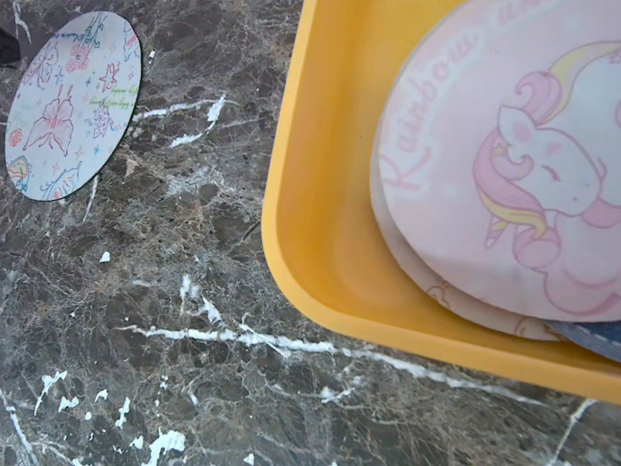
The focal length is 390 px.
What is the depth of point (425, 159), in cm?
21.4
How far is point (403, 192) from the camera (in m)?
0.22
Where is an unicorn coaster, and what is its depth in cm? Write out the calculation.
Position in the image: (70, 115)
Opposite edges: (34, 199), (111, 12)
Apparent size = √((111 − 34)² + (199 − 12)²) = 202 px
True size ≈ 18.2 cm
Depth = focal length × true size ÷ apparent size = 390 × 18.2 ÷ 202 = 35.1 cm
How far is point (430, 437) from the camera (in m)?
0.20
